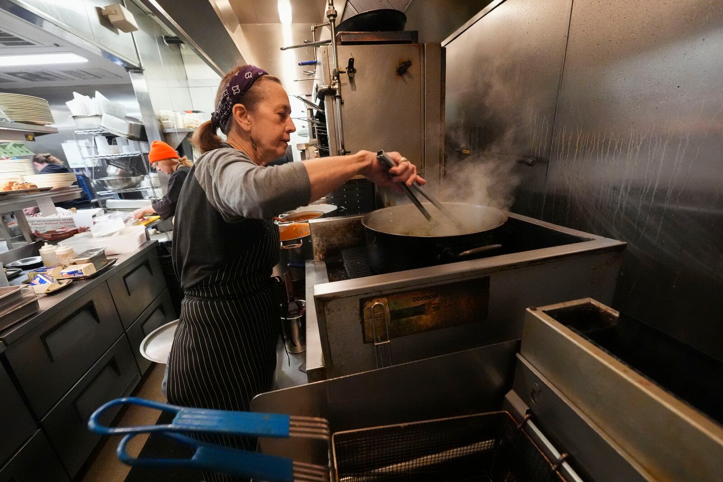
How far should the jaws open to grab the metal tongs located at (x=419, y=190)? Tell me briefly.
The metal tongs located at (x=419, y=190): about 42 mm.

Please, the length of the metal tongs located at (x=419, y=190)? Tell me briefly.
Roughly 290 mm at its longest.

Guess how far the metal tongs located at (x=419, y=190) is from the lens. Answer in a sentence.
The camera is 906 mm from the metal tongs located at (x=419, y=190).

